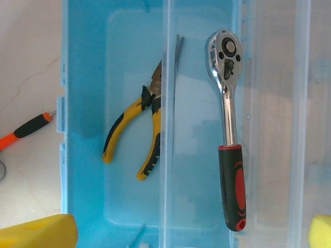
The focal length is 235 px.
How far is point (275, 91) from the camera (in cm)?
25.4
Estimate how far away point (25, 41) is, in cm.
27.8
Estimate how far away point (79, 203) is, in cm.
22.3
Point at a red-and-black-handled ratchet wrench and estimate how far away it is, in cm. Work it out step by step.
Position in the image: (230, 131)
Edges: (223, 29), (232, 230)
Apparent size = √((232 - 223)² + (230 - 29)²) = 201 px
Actual size ≈ 14.8 cm
Distance = focal length · actual size / apparent size = 235 · 14.8 / 201 = 17.3 cm
